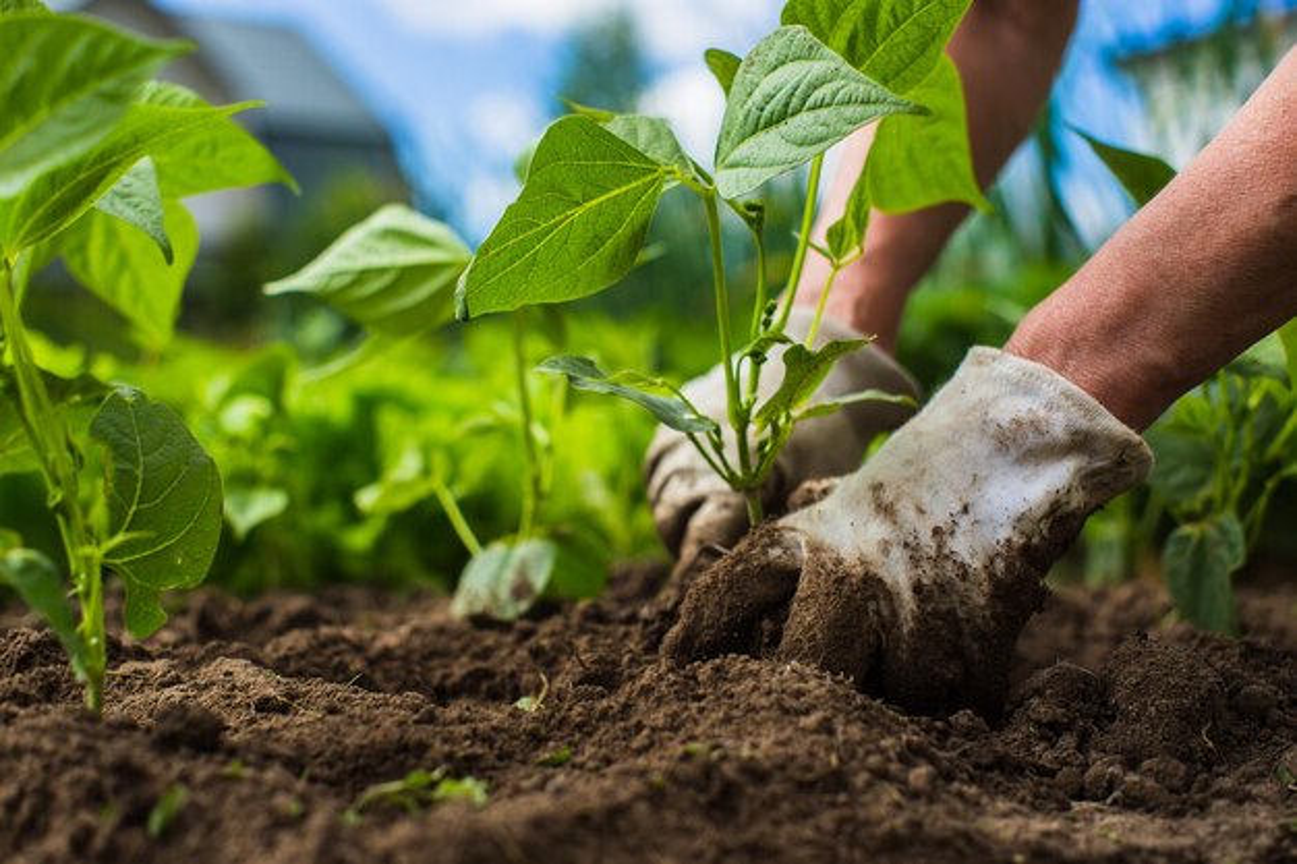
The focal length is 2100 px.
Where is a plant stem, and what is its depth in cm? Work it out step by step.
Location: (728, 357)
Opposite edges: (707, 195), (753, 523)
Size in pixels = √((753 - 707)² + (523 - 195)²) = 331 px
Physical size ≈ 12.3 cm
Depth = focal length × physical size / size in pixels = 2100 × 12.3 / 331 = 78.0 cm
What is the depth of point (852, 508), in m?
0.797
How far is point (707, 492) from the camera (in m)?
0.919
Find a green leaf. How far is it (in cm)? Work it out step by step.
Location: (156, 502)
Opposite edges: (139, 392), (164, 620)
Size in pixels = √((164 - 139)² + (620 - 392)²) = 229 px
Physical size ≈ 8.1 cm
Depth = focal length × physical size / size in pixels = 2100 × 8.1 / 229 = 74.3 cm
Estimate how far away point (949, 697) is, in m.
0.792
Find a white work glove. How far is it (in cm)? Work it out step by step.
Location: (925, 543)
Opposite edges: (676, 659), (1115, 419)
Size in pixels = √((1115 - 676)² + (659 - 419)²) = 500 px
Physical size ≈ 18.6 cm
Depth = focal length × physical size / size in pixels = 2100 × 18.6 / 500 = 78.1 cm
